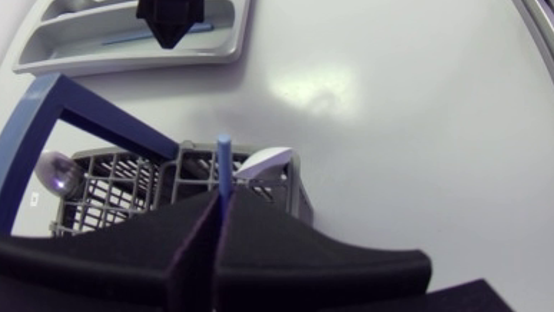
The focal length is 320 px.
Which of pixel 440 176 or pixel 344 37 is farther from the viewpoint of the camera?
pixel 344 37

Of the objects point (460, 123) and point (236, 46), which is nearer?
point (460, 123)

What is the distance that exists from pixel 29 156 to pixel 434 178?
0.269m

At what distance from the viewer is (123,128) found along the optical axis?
124 millimetres

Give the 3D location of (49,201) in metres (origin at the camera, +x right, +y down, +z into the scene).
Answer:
(-0.269, 0.064, 0.319)

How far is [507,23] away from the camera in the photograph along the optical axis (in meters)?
0.281

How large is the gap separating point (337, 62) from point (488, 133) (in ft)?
0.540

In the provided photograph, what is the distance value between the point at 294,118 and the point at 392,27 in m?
0.146

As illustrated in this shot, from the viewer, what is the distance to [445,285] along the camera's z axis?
0.219 meters

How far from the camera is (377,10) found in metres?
0.320

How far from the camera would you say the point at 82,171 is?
0.580 ft

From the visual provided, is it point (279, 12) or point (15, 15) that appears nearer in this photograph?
point (279, 12)

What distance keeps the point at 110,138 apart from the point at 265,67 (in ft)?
0.730

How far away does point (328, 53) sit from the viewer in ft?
1.026

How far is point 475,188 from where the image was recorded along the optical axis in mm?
239

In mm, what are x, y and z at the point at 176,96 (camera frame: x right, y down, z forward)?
(-107, -63, 332)

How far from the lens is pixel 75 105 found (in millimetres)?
95
